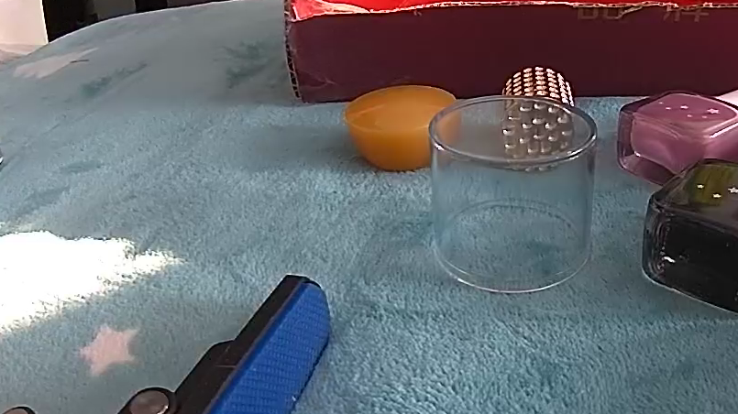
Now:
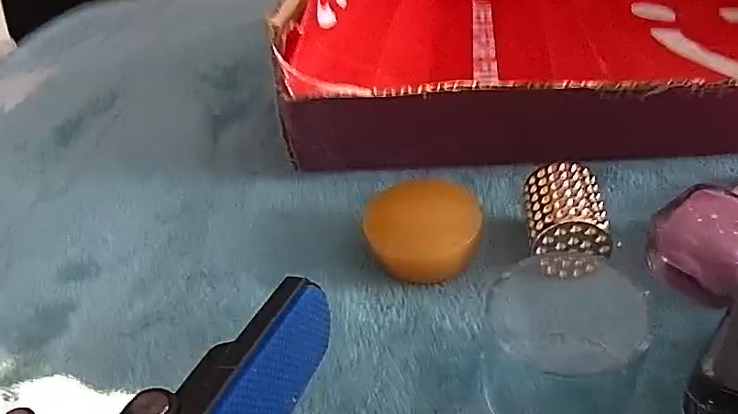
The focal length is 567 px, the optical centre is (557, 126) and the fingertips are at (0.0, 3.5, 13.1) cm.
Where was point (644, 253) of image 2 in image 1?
[618, 155]
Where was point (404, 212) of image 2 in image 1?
[383, 103]
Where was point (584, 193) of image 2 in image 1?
[555, 88]
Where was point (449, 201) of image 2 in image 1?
[428, 98]
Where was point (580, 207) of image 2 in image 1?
[548, 95]
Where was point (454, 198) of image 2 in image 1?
[433, 96]
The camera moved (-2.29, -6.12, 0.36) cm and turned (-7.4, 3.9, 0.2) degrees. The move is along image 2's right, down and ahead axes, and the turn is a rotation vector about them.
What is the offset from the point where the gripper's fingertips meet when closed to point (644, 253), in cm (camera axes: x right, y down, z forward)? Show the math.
Same point in image 1: (618, 155)
Lens distortion: small
Without the rotation = (618, 155) rotated by (7.4, -3.9, -0.2) degrees = (579, 82)
Disparity in y = 82 - 253 = -171 px
Pixels from centre = 82 - 126 = -44 px
Depth = (focal length × move down - pixels from centre × move ahead) / disparity = (567 × (-6.12) - (-44) × 0.36) / (-171) = (-3470.04 - (-15.84)) / (-171) = -3454.2 / (-171) = 20.2 cm
Right of the camera = (x - centre x) × depth / focal length = (644 - 557) × 20.2 / 567 = 3.1 cm
Down from the camera = (y - centre y) × depth / focal length = (253 - 126) × 20.2 / 567 = 4.5 cm
Offset = (right, down, depth) - fingertips = (3.1, 4.5, 20.2) - (0.0, 3.5, 13.1) = (3.1, 1.0, 7.1) cm
Is that point where the fingertips would close? no
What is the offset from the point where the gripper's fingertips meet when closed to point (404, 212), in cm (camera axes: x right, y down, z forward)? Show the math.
Same point in image 1: (383, 103)
Lens distortion: small
Without the rotation = (383, 103) rotated by (7.4, -3.9, -0.2) degrees = (337, 28)
Disparity in y = 28 - 212 = -184 px
Pixels from centre = 28 - 126 = -98 px
Depth = (focal length × move down - pixels from centre × move ahead) / disparity = (567 × (-6.12) - (-98) × 0.36) / (-184) = (-3470.04 - (-35.28)) / (-184) = -3434.76 / (-184) = 18.7 cm
Right of the camera ≈ -5.2 cm
Down from the camera ≈ 2.9 cm
Offset = (right, down, depth) - fingertips = (-5.2, 2.9, 18.7) - (0.0, 3.5, 13.1) = (-5.2, -0.6, 5.6) cm
Is that point where the fingertips would close? no
